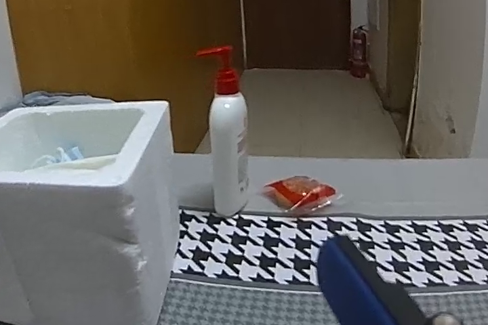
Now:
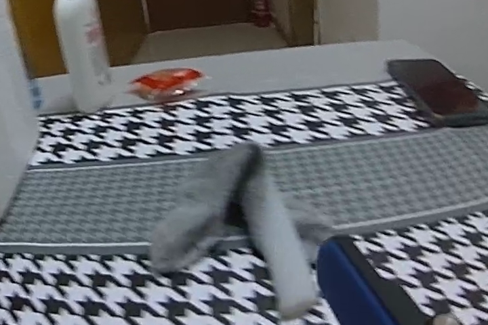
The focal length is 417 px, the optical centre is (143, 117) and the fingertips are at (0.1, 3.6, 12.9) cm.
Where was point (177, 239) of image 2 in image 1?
out of view
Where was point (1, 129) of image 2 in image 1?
[159, 251]
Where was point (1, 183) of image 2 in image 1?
[155, 302]
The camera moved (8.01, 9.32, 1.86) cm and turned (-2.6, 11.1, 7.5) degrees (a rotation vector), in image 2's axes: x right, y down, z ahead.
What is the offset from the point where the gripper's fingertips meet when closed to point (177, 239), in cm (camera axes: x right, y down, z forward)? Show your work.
Same point in image 1: out of view, so can't triangulate
Depth ≈ 23.7 cm
Right of the camera ≈ 2.0 cm
Down from the camera ≈ 7.1 cm
From the fingertips = (right, down, depth) - fingertips = (2.0, 7.1, 23.7) - (0.1, 3.6, 12.9) = (1.9, 3.5, 10.8) cm
Between the fingers? no
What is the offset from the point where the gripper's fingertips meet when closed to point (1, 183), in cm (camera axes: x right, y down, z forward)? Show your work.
Same point in image 1: (155, 302)
Lens distortion: too large to triangulate
Depth ≈ 31.9 cm
Right of the camera ≈ -11.5 cm
Down from the camera ≈ 5.3 cm
From the fingertips = (right, down, depth) - fingertips = (-11.5, 5.3, 31.9) - (0.1, 3.6, 12.9) = (-11.6, 1.7, 19.0) cm
Between the fingers? no
